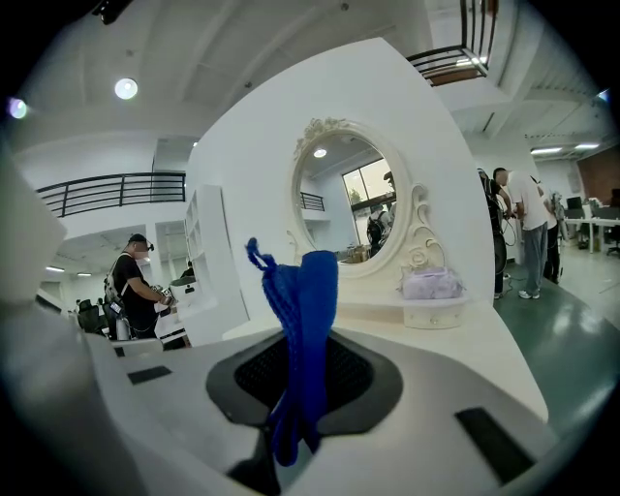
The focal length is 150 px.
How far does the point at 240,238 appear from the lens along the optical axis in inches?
45.45

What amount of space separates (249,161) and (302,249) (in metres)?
0.799

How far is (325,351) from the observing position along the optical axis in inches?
3.12

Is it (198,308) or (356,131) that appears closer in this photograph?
(356,131)

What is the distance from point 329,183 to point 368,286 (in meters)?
0.474

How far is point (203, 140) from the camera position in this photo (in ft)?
5.588

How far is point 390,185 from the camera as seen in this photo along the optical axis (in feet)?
1.480

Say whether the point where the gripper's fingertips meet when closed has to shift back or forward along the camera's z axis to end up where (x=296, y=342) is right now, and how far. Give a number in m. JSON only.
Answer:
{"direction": "back", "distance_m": 0.027}

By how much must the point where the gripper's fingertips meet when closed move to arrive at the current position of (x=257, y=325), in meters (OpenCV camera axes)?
(-0.244, 0.303, 0.530)

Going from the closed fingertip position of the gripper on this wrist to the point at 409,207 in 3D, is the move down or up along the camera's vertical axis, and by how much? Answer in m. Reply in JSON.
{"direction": "up", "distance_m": 0.192}

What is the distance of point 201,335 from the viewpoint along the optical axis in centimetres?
96.9

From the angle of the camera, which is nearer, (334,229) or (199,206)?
(334,229)

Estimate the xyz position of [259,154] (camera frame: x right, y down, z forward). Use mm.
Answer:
(-338, -650, 845)

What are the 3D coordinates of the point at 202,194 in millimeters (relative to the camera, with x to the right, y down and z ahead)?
(-1001, -540, 1145)

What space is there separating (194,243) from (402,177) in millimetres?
1996

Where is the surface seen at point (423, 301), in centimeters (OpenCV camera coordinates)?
(30.3, 13.3, 32.1)

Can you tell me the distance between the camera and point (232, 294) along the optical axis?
1.251 m

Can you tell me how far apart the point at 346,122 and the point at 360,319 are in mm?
758

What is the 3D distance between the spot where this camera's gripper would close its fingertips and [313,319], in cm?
2.9

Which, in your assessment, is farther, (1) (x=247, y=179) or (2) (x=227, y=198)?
(2) (x=227, y=198)

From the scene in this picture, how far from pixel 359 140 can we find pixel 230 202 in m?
1.168

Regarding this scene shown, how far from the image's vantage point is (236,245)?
1219 mm

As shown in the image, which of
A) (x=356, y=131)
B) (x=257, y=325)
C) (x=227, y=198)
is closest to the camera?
(x=356, y=131)

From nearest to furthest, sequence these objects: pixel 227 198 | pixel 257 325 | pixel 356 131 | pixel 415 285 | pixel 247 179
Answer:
pixel 415 285, pixel 356 131, pixel 257 325, pixel 247 179, pixel 227 198

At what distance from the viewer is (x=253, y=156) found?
89.3 cm

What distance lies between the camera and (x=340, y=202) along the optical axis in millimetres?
622

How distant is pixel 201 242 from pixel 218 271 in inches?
11.65
